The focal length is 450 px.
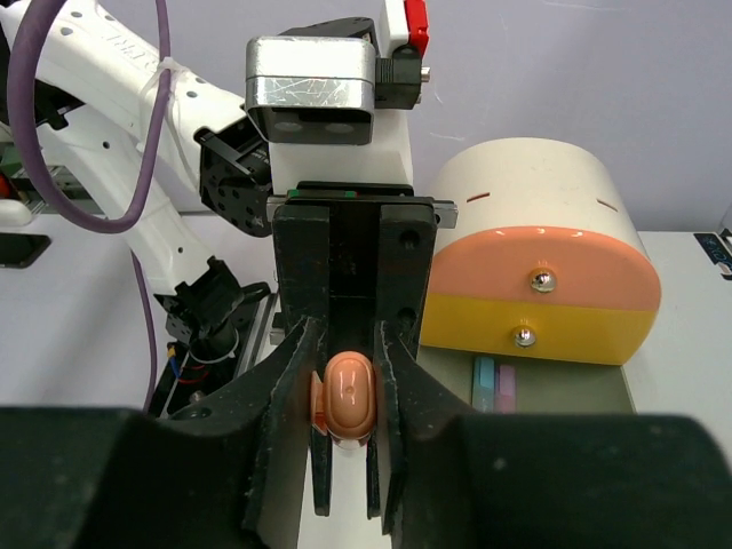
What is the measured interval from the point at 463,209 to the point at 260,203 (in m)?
0.21

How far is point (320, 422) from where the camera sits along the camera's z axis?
0.400 feet

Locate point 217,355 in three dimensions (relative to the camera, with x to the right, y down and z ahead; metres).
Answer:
(-0.186, 0.093, 0.561)

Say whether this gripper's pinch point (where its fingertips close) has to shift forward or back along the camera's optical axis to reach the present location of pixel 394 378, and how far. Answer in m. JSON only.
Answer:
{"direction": "back", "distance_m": 0.055}

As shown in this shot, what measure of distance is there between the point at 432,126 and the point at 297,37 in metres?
0.58

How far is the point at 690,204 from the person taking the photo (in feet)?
2.42

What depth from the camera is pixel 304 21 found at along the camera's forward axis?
599 mm

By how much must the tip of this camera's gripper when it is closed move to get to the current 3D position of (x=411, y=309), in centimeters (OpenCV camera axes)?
(2.5, -0.5, 3.5)

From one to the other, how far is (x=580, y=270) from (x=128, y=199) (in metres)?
0.42

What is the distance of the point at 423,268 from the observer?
6.95 inches

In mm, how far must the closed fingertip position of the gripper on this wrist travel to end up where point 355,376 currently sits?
32

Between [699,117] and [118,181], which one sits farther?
[699,117]

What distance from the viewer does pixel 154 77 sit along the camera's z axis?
0.30 meters

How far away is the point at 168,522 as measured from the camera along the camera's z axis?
4.4 cm

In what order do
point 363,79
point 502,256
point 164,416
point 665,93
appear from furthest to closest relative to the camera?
point 665,93, point 164,416, point 502,256, point 363,79

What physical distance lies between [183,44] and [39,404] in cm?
52.3

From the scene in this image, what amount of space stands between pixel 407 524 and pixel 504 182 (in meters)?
0.40

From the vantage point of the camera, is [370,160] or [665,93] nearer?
[370,160]

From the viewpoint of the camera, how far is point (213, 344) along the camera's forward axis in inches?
21.62

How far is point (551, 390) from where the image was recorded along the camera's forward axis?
50.1 cm

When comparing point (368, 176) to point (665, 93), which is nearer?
point (368, 176)

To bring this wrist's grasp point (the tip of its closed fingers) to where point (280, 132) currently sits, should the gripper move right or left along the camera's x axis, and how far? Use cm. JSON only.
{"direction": "left", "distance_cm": 2.4}

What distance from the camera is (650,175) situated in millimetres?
711

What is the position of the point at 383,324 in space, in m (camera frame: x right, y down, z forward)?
(0.005, 0.013, 0.140)

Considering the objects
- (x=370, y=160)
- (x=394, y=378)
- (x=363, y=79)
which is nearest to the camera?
(x=394, y=378)

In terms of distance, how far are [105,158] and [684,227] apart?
0.87m

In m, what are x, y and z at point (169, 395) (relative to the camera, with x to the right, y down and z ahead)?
(-0.242, 0.140, 0.548)
